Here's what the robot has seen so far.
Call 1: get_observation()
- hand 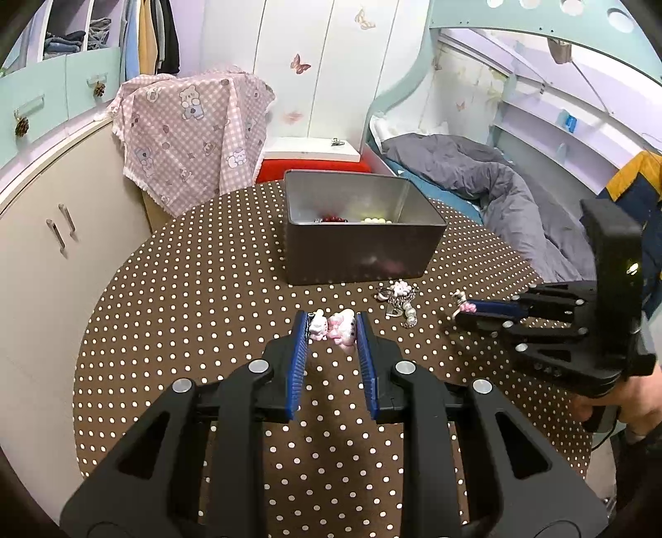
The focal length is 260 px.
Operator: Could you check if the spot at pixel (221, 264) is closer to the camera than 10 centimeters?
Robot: No
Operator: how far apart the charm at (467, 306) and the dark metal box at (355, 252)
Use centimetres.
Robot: Just about 10.7 centimeters.
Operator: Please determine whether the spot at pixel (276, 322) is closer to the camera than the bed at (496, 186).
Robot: Yes
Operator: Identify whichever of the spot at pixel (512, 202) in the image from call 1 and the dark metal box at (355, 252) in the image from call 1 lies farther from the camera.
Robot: The spot at pixel (512, 202) in the image from call 1.
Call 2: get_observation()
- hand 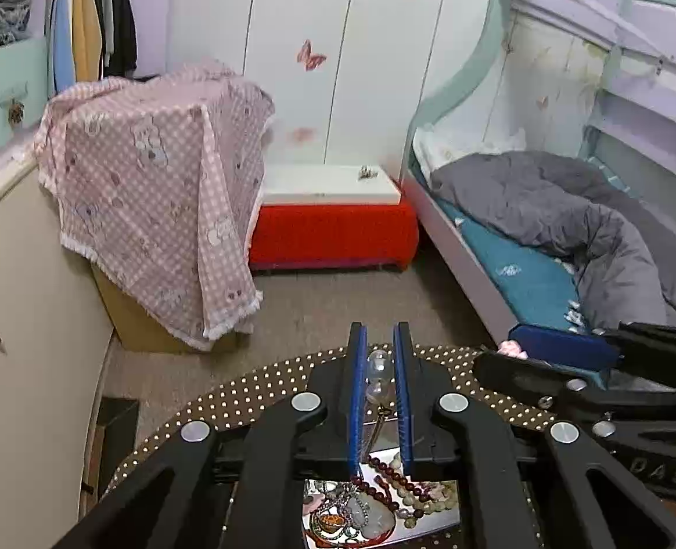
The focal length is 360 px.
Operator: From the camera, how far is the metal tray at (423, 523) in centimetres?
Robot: The camera is 23.5 centimeters from the metal tray at (423, 523).
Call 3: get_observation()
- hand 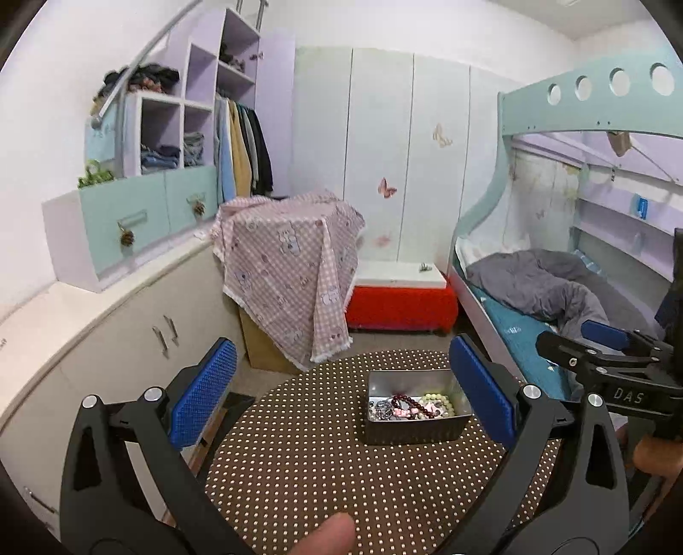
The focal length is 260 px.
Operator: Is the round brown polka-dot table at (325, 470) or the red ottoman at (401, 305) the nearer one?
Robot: Going with the round brown polka-dot table.
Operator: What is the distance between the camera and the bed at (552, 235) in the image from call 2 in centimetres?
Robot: It's about 102.8 centimeters away.
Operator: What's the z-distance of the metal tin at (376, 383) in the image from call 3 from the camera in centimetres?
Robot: About 37.0 centimeters.
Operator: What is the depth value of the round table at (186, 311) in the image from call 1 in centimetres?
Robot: Its depth is about 18.3 centimeters.
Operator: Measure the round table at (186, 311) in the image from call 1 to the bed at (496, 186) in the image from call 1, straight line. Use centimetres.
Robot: That's roughly 119.1 centimeters.
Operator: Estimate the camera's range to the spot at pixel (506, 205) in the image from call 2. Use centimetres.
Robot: About 116.5 centimeters from the camera.
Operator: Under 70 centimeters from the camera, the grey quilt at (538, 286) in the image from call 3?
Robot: No
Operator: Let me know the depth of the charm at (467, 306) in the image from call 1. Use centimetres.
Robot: 19.1 centimeters, roughly.
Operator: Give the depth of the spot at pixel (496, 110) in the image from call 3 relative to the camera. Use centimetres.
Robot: About 134.4 centimeters from the camera.
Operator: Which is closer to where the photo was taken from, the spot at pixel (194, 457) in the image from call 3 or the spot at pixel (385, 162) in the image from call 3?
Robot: Closer: the spot at pixel (194, 457) in the image from call 3
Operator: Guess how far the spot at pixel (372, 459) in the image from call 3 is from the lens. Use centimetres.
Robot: The spot at pixel (372, 459) in the image from call 3 sits about 28.0 centimeters away.
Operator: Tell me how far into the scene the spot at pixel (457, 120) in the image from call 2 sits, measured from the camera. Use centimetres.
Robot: I'd estimate 152.2 centimeters.
